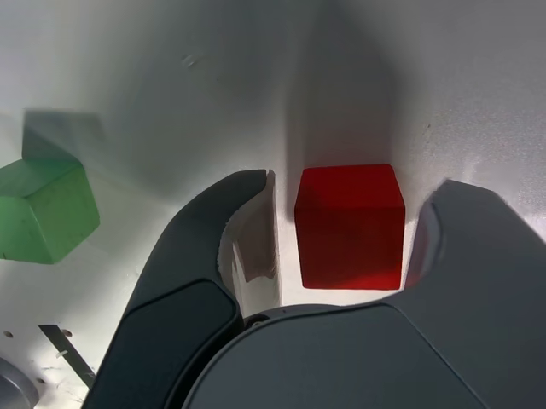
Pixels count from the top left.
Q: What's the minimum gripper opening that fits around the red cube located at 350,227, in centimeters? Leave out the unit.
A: 3.8
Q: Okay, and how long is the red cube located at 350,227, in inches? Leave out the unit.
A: 2.2
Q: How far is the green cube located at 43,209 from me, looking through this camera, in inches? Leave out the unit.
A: 6.1
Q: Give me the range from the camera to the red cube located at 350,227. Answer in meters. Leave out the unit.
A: 0.119
